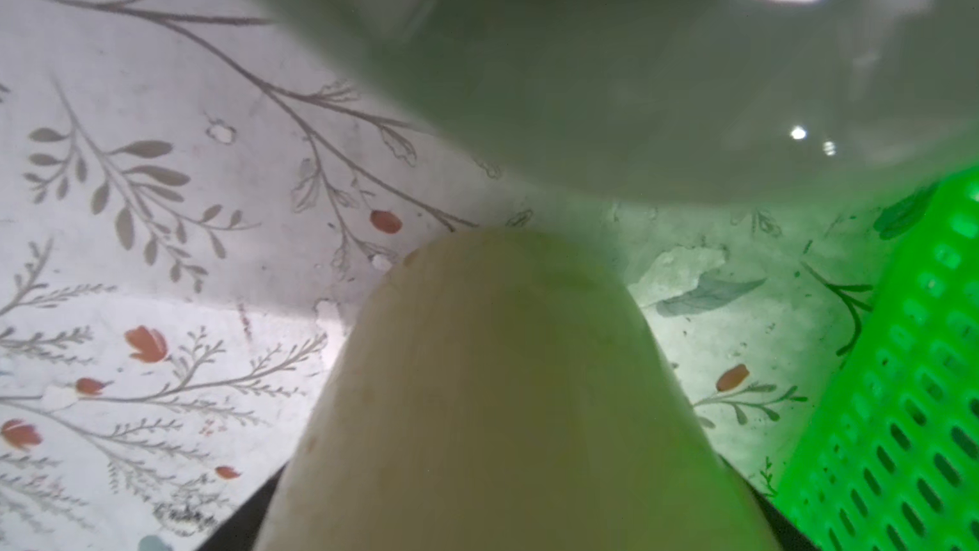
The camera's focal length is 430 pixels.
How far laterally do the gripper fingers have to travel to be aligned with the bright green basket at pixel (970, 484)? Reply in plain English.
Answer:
The left-right offset of the bright green basket with respect to the end effector is 93 mm right.
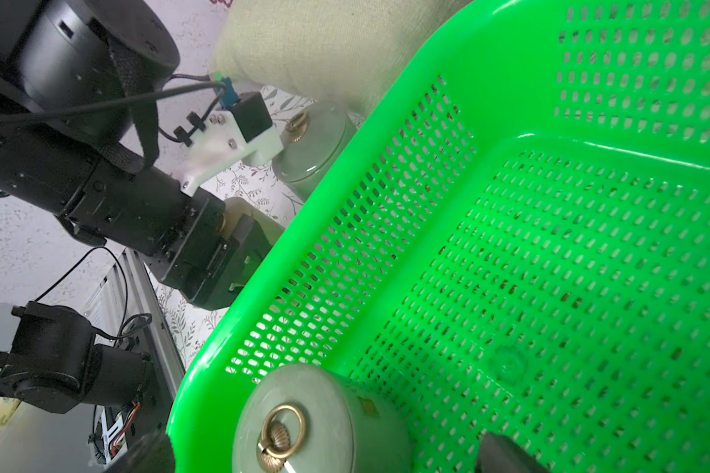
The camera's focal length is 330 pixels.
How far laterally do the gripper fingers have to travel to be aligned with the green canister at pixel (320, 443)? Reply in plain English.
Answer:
The left-right offset of the green canister at pixel (320, 443) with respect to the end effector is 3 mm left.
